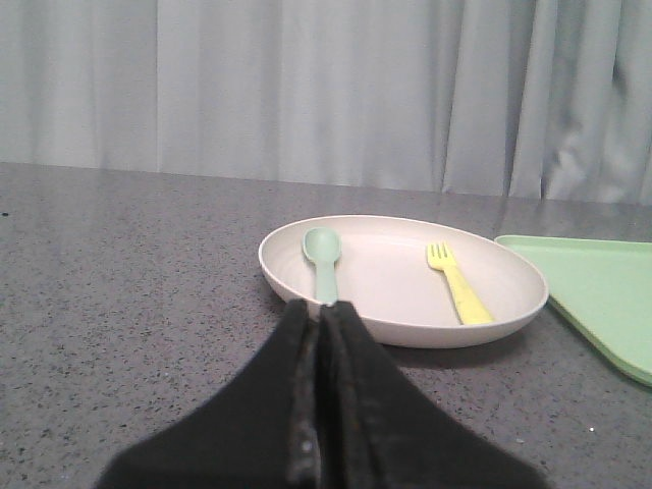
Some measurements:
Let me know whether the spoon at pixel (x=323, y=260) is farther from the camera than 80 cm.
No.
Let me know whether the fork at pixel (x=457, y=288) is farther from the camera than 90 cm.
No.
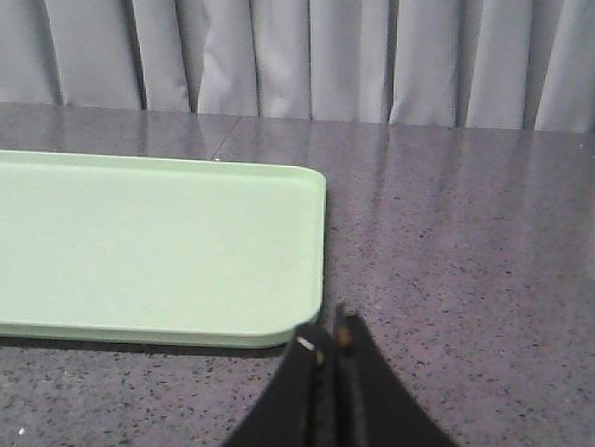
Let me know whether the spot at (x=417, y=78) is farther from the camera than 100 cm.
No.
Let me know whether the spot at (x=336, y=114) is farther from the camera than 140 cm.
No.
